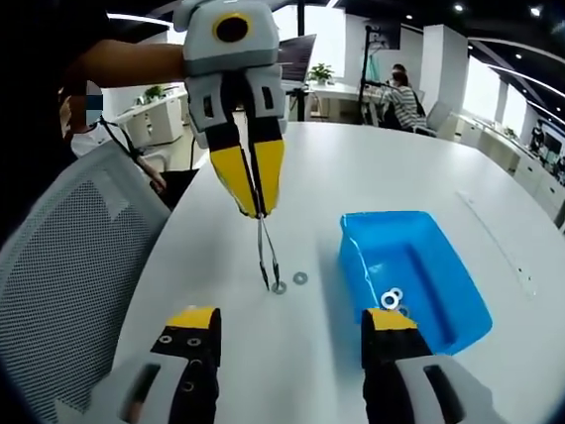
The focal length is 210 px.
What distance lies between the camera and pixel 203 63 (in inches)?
5.02

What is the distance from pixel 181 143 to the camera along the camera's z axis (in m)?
2.825

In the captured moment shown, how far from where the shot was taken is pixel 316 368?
5.50 inches

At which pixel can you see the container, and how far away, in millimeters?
[441,283], 176 millimeters

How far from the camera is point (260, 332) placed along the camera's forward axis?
169 mm

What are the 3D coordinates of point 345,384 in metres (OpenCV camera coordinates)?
(0.050, 0.144, 0.124)

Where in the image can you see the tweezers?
(276, 268)

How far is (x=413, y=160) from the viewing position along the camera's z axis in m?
0.470

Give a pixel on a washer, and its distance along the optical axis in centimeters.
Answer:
(280,287), 20.8 centimeters

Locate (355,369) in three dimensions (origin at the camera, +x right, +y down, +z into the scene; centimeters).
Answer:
(6.1, 13.5, 13.5)

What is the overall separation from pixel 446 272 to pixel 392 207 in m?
0.159

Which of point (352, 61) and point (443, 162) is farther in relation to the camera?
point (352, 61)

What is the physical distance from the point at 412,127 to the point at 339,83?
81.31 inches

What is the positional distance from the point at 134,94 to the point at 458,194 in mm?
4567

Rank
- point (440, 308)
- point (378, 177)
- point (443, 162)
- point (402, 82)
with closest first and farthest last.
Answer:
1. point (440, 308)
2. point (378, 177)
3. point (443, 162)
4. point (402, 82)

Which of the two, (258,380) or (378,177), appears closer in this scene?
(258,380)

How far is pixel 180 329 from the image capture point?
0.245 ft

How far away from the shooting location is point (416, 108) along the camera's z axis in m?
1.623

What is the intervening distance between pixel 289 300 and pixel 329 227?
0.121 m

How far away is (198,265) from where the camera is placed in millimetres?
230

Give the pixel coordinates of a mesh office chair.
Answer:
[56, 273]
